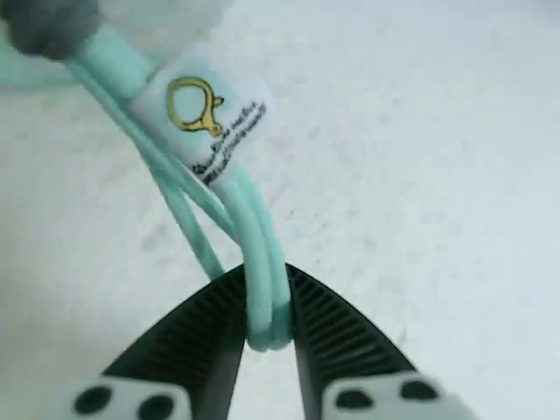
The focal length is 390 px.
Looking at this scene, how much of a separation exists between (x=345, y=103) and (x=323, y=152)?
1.69 inches

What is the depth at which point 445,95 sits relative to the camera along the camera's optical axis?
0.322 m

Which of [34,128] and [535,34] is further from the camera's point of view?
[535,34]

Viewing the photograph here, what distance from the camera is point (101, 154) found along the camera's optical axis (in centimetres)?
25.8

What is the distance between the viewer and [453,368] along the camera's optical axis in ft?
0.994

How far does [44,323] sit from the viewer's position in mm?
242

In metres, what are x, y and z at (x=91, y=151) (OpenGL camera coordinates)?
(-0.128, 0.038, -0.257)

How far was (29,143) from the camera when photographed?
249mm

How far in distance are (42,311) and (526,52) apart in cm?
42.2

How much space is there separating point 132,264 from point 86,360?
0.064 m

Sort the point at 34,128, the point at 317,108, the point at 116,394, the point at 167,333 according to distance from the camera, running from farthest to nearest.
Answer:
the point at 317,108
the point at 34,128
the point at 167,333
the point at 116,394

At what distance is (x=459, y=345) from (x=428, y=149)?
0.154m

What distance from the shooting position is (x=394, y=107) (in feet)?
1.018

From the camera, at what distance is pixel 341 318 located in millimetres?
105

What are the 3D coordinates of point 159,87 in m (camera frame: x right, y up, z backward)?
(-0.031, 0.029, -0.094)

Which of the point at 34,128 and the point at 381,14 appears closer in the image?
the point at 34,128

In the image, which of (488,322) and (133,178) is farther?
(488,322)

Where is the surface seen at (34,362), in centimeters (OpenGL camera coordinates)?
(-15.4, -9.3, -23.9)

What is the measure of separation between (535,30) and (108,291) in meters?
0.407

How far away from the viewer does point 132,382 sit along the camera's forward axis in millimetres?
75

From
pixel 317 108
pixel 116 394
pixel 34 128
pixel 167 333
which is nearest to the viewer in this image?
pixel 116 394

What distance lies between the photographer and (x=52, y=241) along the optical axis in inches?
9.71

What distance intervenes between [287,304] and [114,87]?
7.4 cm
